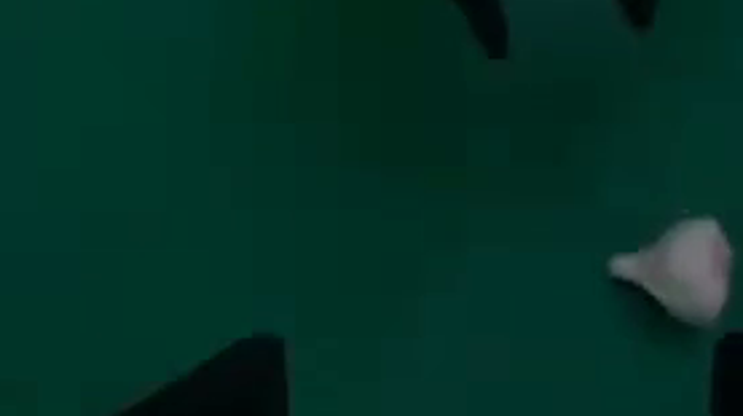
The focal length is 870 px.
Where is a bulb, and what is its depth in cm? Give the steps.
Location: (679, 269)
Edge pixels: (657, 302), (714, 218)
Size in the image = √((714 - 657)² + (302 - 218)²) = 102 px
Actual size ≈ 3.7 cm
Distance = focal length × actual size / size in the image = 870 × 3.7 / 102 = 31.6 cm
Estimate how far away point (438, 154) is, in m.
0.34
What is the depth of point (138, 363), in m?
0.28
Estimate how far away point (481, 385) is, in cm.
29.7
